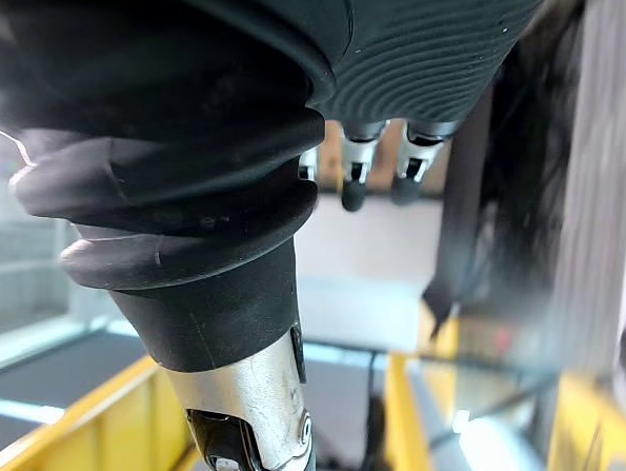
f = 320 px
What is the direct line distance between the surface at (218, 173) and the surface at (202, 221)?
1.3 centimetres
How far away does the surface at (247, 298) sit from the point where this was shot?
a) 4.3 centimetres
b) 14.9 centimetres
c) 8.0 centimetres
c
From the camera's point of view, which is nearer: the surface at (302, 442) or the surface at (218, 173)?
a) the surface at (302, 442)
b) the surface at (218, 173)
b
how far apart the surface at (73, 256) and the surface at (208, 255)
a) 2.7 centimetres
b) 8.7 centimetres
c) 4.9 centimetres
a
